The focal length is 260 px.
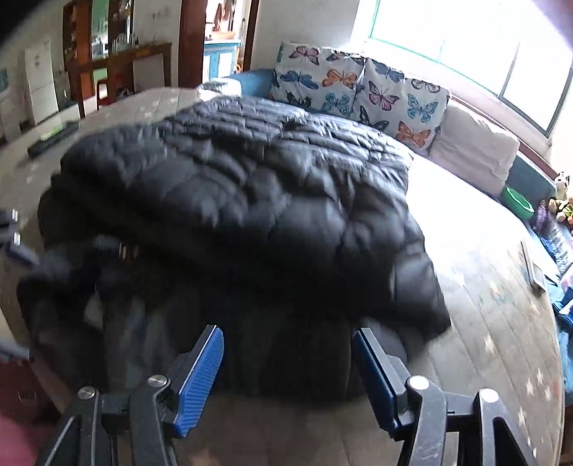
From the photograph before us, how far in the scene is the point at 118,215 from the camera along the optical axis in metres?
0.162

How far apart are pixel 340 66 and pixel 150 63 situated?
1.822 meters

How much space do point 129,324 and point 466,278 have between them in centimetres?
30.8

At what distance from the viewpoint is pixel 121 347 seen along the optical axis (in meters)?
0.105

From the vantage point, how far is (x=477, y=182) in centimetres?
121.9

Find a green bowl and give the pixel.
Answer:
(518,200)

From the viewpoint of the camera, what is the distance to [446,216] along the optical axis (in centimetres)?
32.1

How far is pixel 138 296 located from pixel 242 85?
141.1 centimetres

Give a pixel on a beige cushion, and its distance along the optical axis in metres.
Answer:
(474, 148), 1.149 metres

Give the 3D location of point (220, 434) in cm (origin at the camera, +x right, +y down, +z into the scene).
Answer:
(-4.1, 12.1, 11.6)

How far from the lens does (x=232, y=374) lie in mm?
132

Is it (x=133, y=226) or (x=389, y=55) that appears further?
(x=389, y=55)

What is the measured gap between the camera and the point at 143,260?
151 millimetres

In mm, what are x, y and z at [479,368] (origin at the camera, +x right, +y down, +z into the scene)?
(169, 111, 150)

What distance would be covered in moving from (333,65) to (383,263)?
1.558m

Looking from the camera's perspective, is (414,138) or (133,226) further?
(414,138)

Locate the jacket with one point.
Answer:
[242,203]

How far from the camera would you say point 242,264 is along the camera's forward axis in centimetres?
15.2

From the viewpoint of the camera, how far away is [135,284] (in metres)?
0.137

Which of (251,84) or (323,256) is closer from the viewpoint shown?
(323,256)
